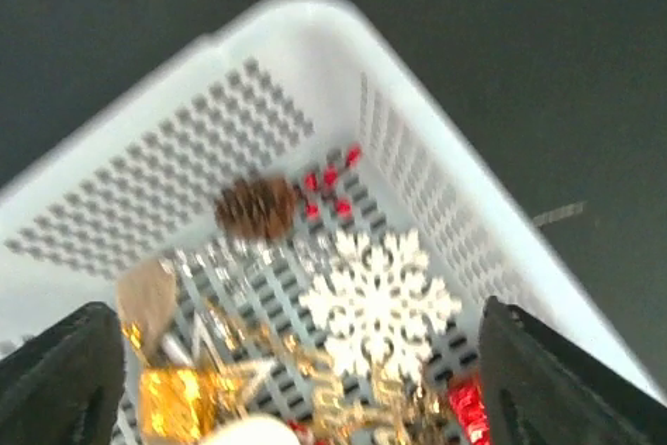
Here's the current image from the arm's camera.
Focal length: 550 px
Q1. From the tips of the fingers, how far forward along the approach axis is the gold gift box at <179, 399>? Reply in plain English.
A1. The approach-axis offset between the TCP and the gold gift box at <179, 399> is 12.3 cm.

Q2. How far is the pine cone at <258, 206> from where the picture was taken? Reply in plain English.
A2. From the viewpoint of this photo, the pine cone at <258, 206> is 30.3 cm away.

Q3. gripper to the pine cone at <258, 206>: go left or go right? Reply in plain English.
A3. Horizontally, the pine cone at <258, 206> is offset from the gripper to the left.

Q4. Relative to my fingertips, how far to the side is the gold gift box at <179, 399>? Reply in plain English.
A4. Lining my fingers up with the gold gift box at <179, 399> takes a sideways move of 6.4 cm left.

